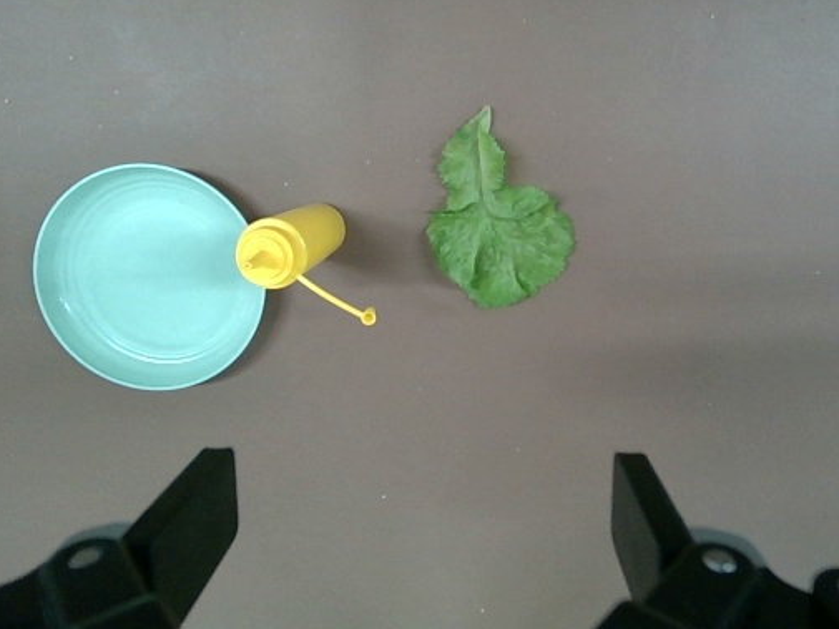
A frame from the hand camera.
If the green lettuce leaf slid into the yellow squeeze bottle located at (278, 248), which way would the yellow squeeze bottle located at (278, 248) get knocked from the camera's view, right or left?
left

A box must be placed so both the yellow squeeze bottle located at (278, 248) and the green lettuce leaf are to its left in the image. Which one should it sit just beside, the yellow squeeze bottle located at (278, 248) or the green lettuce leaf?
the green lettuce leaf

